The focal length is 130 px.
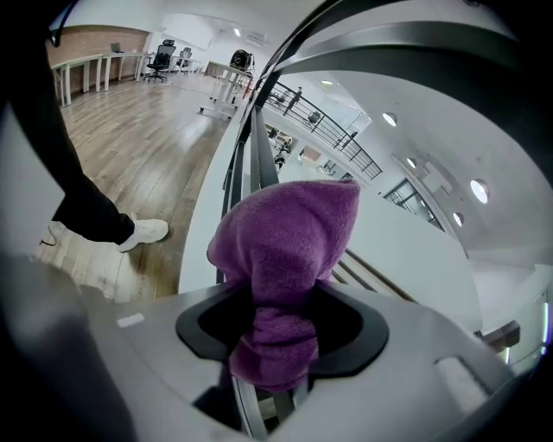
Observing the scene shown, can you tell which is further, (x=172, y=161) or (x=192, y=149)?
(x=192, y=149)

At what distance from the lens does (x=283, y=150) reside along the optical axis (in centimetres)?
535.9

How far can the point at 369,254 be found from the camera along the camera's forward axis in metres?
1.219

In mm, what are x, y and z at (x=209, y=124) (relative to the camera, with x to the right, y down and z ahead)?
(-892, -1194, 1361)

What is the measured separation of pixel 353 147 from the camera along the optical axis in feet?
16.054

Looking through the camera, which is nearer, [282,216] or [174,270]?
[282,216]

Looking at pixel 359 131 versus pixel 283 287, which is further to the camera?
pixel 359 131

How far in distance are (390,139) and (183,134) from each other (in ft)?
24.790

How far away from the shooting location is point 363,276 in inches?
46.78

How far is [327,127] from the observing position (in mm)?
4594

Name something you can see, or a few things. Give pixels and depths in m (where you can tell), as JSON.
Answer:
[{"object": "cloth", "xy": [289, 251], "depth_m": 0.074}, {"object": "white shoe", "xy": [143, 232]}]

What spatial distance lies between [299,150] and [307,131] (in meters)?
0.840

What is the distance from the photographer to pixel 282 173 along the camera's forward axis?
3506 millimetres

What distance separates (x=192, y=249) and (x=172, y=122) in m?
1.595

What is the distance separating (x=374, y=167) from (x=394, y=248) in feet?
22.515

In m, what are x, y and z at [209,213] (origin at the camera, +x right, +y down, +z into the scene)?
(-0.350, -0.015, 0.615)

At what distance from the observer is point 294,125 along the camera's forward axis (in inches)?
153.77

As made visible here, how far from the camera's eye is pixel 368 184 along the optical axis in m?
6.467
